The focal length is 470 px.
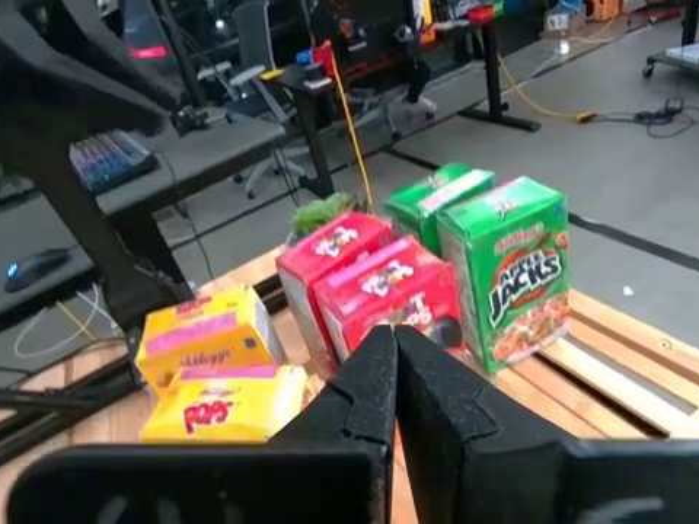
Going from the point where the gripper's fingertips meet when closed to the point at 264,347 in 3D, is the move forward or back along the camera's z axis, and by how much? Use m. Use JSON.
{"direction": "forward", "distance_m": 0.170}

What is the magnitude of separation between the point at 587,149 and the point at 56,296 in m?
2.739

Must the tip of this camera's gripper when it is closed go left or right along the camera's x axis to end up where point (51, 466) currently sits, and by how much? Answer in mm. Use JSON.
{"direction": "left", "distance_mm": 33}

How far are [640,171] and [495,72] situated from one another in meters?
1.328

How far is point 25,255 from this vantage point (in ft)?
3.478

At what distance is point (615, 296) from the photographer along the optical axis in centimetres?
174.2

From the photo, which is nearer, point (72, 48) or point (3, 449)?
point (72, 48)

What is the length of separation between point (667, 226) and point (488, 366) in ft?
6.835

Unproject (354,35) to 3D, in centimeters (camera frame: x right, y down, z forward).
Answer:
(2.6, -117.1, 242.8)

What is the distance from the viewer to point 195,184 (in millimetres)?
1025

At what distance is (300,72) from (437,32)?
32.99 inches

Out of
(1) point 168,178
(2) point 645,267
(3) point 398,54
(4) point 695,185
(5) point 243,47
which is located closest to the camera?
(1) point 168,178

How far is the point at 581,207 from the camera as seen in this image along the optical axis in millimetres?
2255

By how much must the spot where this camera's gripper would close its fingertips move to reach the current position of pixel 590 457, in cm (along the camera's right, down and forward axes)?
(0.6, -0.4, -7.5)

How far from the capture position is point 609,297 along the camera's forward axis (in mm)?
1740

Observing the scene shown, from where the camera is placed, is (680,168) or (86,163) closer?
(86,163)

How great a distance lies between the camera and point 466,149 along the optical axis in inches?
123.45

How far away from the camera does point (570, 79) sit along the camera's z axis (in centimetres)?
366.2

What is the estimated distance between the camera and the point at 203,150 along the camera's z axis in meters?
1.121

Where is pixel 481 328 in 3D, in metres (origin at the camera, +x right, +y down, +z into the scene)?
(0.088, 0.044, 0.316)

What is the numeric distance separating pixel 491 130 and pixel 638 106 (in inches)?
35.71

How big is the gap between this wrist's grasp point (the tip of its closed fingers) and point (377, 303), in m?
0.145

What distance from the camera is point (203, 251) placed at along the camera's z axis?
273.3cm

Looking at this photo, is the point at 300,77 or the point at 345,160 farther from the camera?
the point at 345,160

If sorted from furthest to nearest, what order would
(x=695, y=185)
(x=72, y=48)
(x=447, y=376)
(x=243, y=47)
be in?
(x=243, y=47) > (x=695, y=185) > (x=72, y=48) > (x=447, y=376)

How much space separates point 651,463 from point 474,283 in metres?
0.267

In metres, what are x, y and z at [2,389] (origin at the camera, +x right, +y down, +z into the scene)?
(-0.457, 0.167, 0.615)
